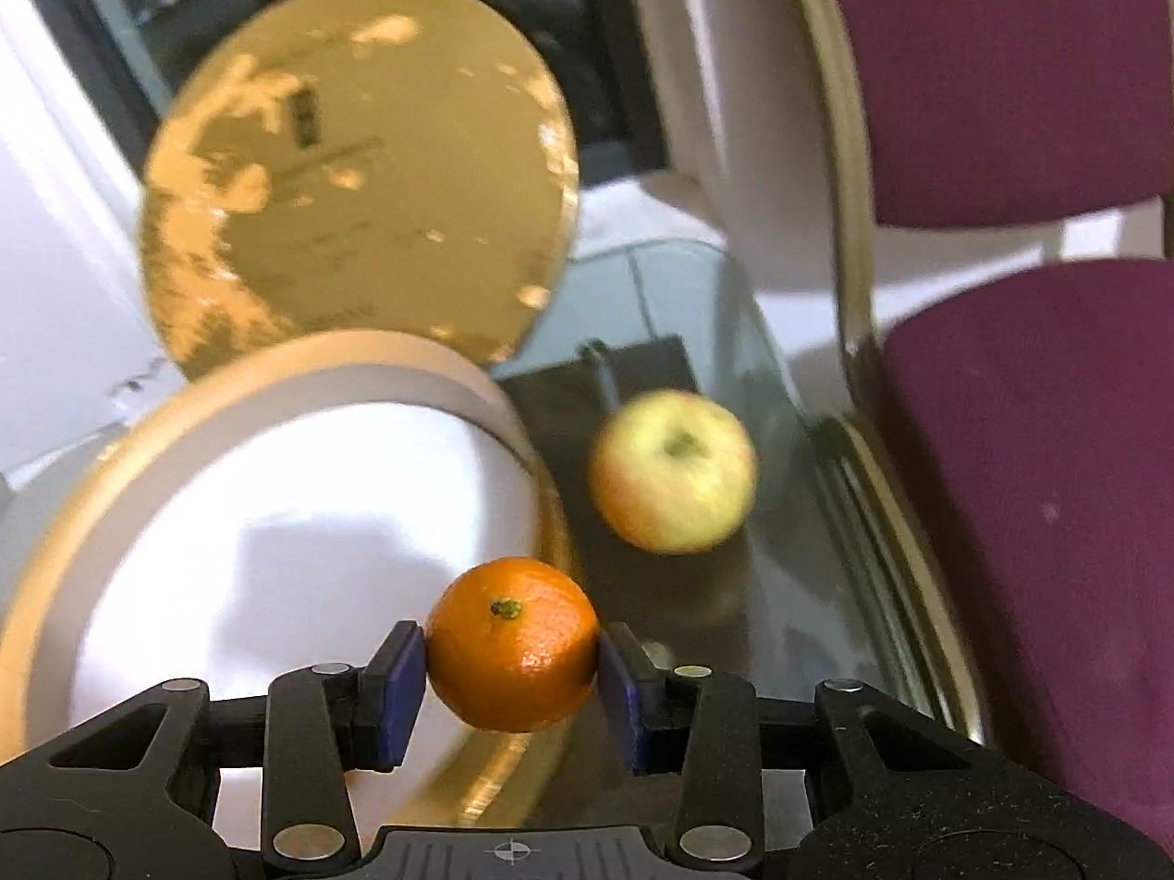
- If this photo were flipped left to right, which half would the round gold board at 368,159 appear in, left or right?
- right
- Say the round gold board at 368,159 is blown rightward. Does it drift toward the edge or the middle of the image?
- the middle
